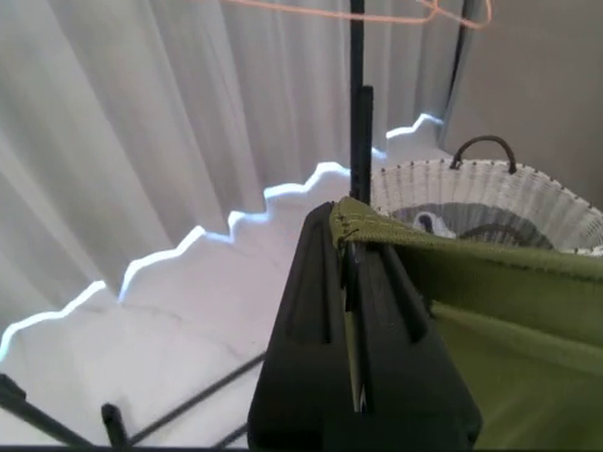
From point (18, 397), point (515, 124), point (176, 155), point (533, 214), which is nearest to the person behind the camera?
point (18, 397)

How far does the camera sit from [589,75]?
1.243 metres

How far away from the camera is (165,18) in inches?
41.10

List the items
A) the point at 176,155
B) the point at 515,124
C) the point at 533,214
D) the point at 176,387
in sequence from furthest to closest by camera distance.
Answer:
the point at 515,124
the point at 176,155
the point at 176,387
the point at 533,214

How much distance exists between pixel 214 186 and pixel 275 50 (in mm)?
487

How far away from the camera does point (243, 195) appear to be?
1.520 metres

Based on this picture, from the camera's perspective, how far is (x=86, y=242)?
1245 mm

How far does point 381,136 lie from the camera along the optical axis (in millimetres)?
1755

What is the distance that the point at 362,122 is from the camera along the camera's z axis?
0.728m

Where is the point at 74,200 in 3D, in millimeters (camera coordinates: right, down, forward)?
(-654, -74, 1175)

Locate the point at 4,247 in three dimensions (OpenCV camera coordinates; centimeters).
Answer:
(-83.5, 6.2, 113.9)

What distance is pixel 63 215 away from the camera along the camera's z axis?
45.51 inches

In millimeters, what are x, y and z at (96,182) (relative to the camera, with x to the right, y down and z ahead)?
(-604, -127, 1198)

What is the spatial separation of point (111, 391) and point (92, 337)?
0.214m

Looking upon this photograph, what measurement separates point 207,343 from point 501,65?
138.7 cm

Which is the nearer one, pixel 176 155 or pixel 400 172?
pixel 400 172

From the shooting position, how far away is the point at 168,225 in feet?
4.671

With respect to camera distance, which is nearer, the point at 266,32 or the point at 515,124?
the point at 266,32

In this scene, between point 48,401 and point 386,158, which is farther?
point 386,158

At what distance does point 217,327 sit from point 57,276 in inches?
21.19

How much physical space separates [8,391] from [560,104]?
1641mm

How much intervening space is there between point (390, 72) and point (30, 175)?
1.270 m

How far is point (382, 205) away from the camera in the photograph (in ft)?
3.540
